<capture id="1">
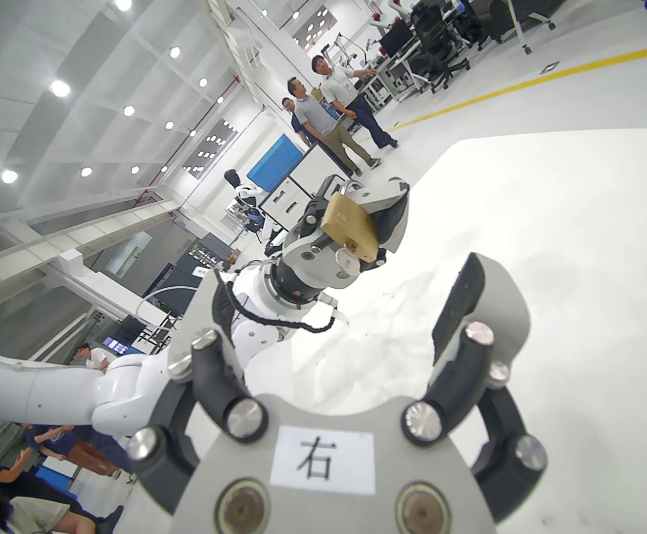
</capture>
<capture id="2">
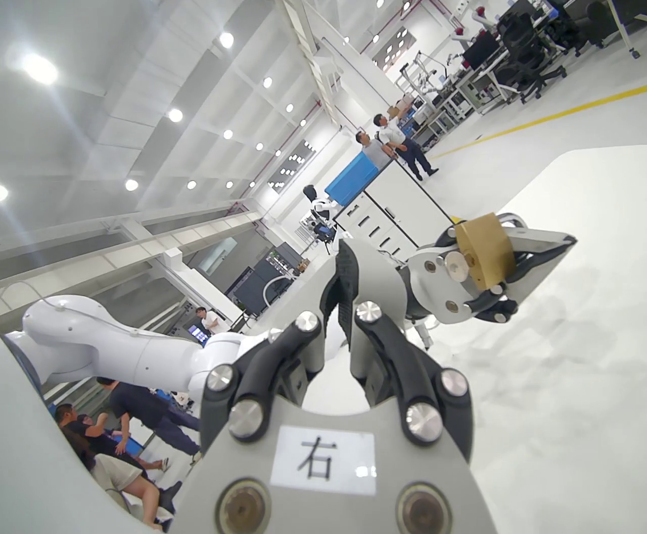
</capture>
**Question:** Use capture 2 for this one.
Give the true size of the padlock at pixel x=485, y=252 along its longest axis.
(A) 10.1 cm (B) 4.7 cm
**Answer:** B

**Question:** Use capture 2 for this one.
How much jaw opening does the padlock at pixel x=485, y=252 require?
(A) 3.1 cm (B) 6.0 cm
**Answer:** A

